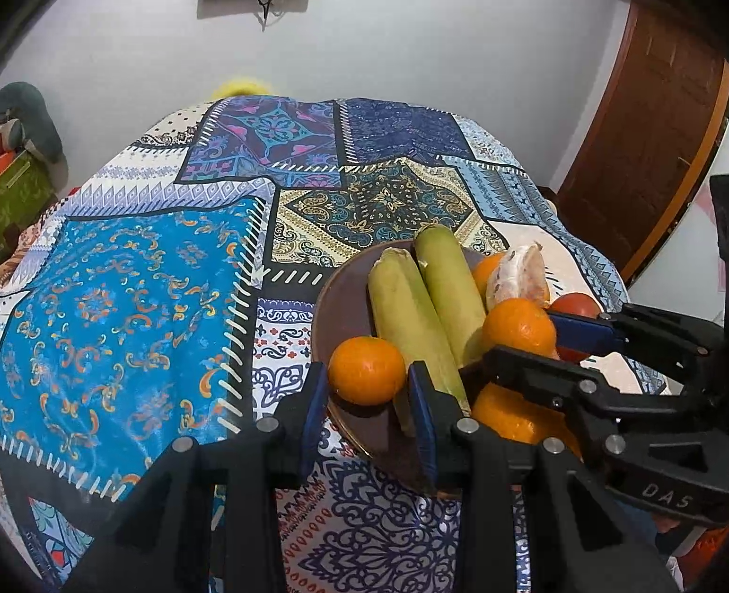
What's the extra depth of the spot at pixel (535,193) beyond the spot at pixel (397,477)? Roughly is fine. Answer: Relative to the spot at pixel (397,477), the spot at pixel (535,193) is further back by 28 cm.
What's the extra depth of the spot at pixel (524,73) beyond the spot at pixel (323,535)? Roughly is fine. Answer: Relative to the spot at pixel (323,535), the spot at pixel (524,73) is further back by 93 cm.
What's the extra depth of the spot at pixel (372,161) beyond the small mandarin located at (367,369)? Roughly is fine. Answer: Relative to the small mandarin located at (367,369), the spot at pixel (372,161) is further back by 23 cm.
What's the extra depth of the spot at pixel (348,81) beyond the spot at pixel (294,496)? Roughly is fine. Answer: Relative to the spot at pixel (294,496), the spot at pixel (348,81) is further back by 84 cm.
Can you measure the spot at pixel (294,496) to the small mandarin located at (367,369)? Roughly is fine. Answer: distance from the spot at pixel (294,496) to the small mandarin located at (367,369) is roughly 8 cm
